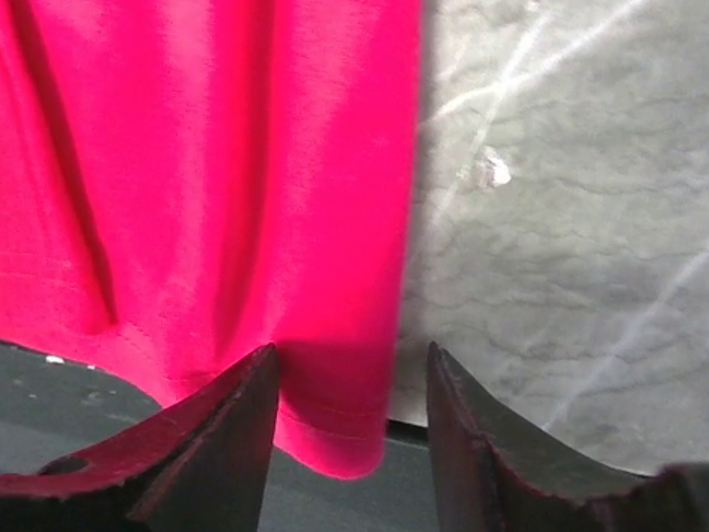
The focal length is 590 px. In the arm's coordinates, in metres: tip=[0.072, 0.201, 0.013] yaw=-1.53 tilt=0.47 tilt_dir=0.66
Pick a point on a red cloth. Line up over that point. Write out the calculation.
Red cloth: at (146, 130)
Where the gripper would land: (350, 363)
Offset right in the picture ~ -0.047 m
Offset up in the picture ~ 0.056 m
Picture right, in the arm's axes = (cos(yaw), sin(yaw)) = (cos(-1.53), sin(-1.53)) = (0.041, -0.999)
Picture up, in the arm's axes = (-sin(yaw), cos(yaw)) = (0.999, 0.041)
Move = offset right * picture right + offset up * picture up = -0.047 * (0.041, -0.999) + 0.056 * (0.999, 0.041) = (0.054, 0.049) m
Goal = tip + move = (0.072, 0.201) + (0.054, 0.049) = (0.126, 0.250) m
Distance to move = sqrt(0.054**2 + 0.049**2) = 0.073 m
Lined up already (within 0.02 m)? 0.073 >= 0.02, so no
